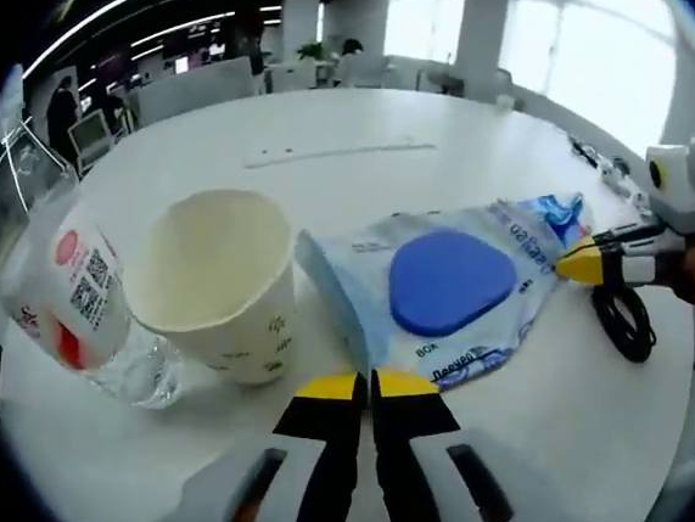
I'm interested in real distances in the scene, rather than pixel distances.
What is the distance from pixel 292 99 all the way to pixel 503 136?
1.874 feet

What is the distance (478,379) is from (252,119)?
0.569 meters

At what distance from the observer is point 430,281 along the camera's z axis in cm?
16.2

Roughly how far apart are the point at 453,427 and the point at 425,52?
12.834 feet

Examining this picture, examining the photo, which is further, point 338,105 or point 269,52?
point 269,52

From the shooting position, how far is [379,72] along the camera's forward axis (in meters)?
2.283

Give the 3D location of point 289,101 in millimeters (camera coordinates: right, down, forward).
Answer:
(-161, -428, 589)

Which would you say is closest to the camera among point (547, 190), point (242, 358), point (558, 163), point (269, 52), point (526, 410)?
point (242, 358)

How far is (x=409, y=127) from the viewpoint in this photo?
442mm

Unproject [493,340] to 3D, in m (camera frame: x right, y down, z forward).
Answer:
(0.089, 0.049, 0.135)

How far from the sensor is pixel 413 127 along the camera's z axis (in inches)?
17.47

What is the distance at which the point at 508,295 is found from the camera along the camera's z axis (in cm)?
16.0

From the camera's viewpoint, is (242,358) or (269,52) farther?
(269,52)

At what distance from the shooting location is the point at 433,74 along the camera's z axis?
2219mm

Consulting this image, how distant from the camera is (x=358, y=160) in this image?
1.023 ft

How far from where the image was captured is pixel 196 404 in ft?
0.356

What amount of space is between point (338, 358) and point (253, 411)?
5.6 cm

